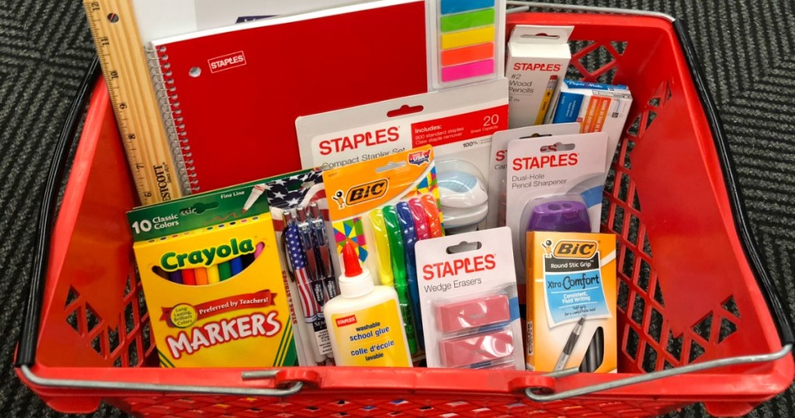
teleop here, will the white glue bottle fit between the pads at 0.2 meters open? Reply YES or NO.
YES
Give me the width of the colored marker set @ 213,281, please. (in m)
0.124
